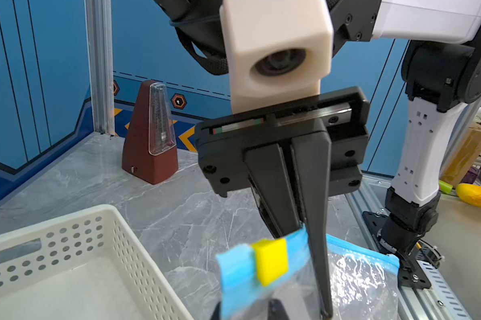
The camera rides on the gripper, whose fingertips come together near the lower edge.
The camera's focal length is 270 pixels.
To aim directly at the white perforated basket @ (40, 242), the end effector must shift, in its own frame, down.
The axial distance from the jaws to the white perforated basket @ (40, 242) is 211 mm.
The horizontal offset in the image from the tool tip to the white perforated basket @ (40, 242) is 277 mm to the left.
